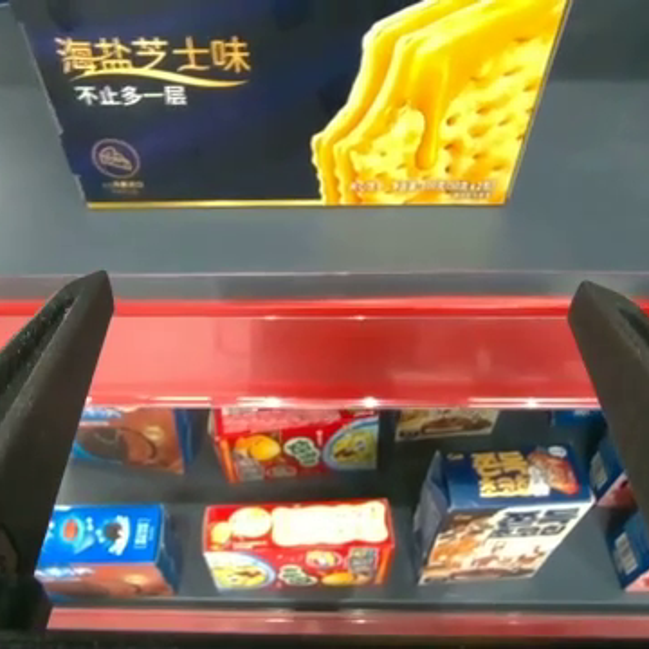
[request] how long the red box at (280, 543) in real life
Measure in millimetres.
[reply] I'd say 147 mm.
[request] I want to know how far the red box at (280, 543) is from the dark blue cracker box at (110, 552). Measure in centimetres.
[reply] approx 13.2 cm
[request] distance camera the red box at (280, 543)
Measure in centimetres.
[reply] About 45.6 cm.
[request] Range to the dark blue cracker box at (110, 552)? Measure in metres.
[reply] The camera is 0.454 m from the dark blue cracker box at (110, 552).
